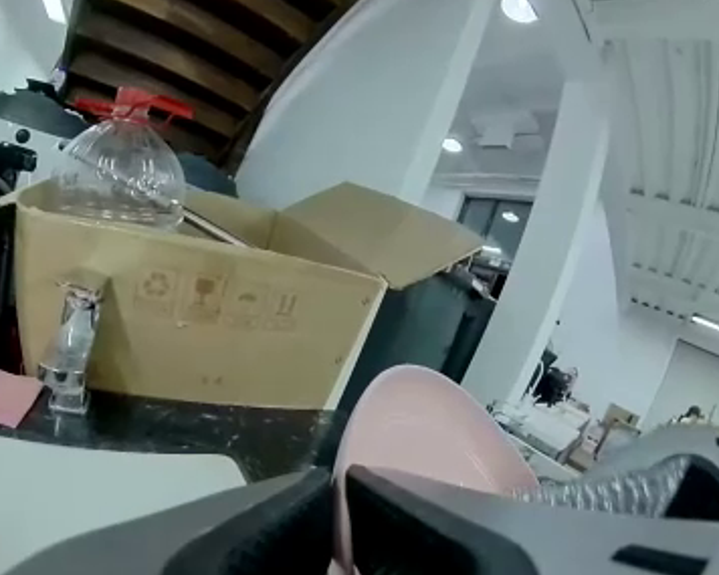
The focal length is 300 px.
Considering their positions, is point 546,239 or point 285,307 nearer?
point 285,307

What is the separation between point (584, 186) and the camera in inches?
49.35

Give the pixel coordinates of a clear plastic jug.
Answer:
[124, 164]

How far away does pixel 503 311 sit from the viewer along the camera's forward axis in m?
1.378

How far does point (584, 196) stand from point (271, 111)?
1.996 meters

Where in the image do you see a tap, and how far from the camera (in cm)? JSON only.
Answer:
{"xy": [73, 348], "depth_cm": 25.1}

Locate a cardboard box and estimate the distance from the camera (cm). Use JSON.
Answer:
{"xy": [194, 325], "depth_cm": 37.7}

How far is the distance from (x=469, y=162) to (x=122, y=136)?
6849mm

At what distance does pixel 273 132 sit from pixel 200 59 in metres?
0.623

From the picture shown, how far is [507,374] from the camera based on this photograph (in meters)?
1.279

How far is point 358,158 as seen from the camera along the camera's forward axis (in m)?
1.042

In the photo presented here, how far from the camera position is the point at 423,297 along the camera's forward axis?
107.7 cm

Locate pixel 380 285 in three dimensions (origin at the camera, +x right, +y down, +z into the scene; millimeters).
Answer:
(37, -4, 528)

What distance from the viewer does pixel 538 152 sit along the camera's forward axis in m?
5.228

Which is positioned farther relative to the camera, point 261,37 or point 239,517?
point 261,37

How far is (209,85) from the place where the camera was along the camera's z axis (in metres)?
1.504

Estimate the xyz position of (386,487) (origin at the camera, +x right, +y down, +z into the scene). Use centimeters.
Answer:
(1.0, 6.5, 8.8)

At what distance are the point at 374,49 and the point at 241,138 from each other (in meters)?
1.128

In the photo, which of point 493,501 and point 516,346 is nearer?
point 493,501

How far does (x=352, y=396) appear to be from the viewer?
1.018 m
